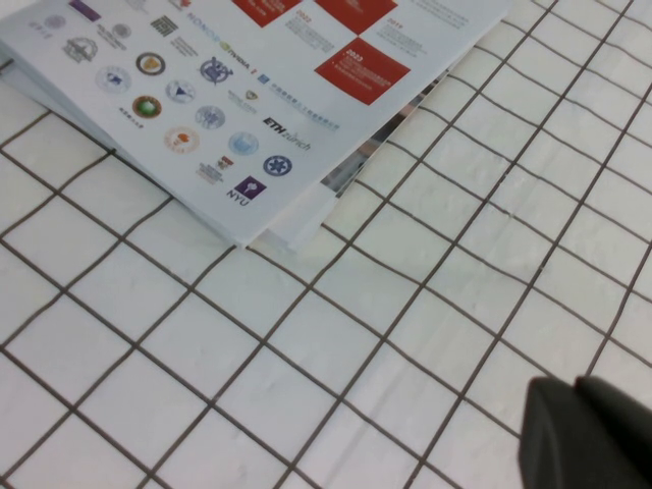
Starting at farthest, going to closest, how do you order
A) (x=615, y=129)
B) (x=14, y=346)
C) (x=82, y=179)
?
(x=615, y=129), (x=82, y=179), (x=14, y=346)

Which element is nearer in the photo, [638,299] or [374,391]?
[374,391]

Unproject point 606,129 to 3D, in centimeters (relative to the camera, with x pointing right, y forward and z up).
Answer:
(19.3, 42.5, 8.7)

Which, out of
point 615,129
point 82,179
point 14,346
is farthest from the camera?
point 615,129

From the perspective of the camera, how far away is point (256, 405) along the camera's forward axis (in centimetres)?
30.0

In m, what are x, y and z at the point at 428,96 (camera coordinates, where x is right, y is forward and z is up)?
(0.070, 0.418, 0.109)

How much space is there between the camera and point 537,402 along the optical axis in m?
0.109

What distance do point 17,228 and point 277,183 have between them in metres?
0.139

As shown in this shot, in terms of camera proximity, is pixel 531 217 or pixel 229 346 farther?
pixel 531 217

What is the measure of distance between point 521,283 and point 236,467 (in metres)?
0.186

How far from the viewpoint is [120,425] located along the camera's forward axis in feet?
0.942

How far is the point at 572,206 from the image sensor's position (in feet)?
1.271

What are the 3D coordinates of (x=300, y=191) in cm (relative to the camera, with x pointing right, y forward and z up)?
(-1.4, 35.4, 3.9)

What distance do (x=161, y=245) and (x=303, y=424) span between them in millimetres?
122

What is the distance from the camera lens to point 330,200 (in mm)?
359

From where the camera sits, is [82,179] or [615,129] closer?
[82,179]

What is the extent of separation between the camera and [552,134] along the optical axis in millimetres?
416

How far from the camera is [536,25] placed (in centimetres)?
46.8

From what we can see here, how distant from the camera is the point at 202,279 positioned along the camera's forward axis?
12.89 inches

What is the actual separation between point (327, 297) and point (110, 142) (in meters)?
0.152

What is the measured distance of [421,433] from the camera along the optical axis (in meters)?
0.304

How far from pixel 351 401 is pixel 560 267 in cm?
15.1

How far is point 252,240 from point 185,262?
0.037 metres
